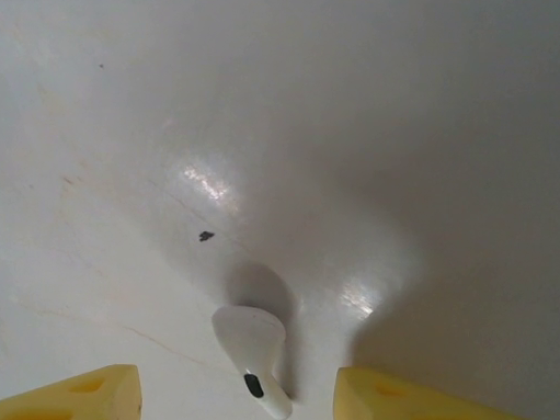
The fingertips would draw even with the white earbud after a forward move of 0.3 in.
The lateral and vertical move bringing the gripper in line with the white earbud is 0.1 in to the right and 0.3 in up.
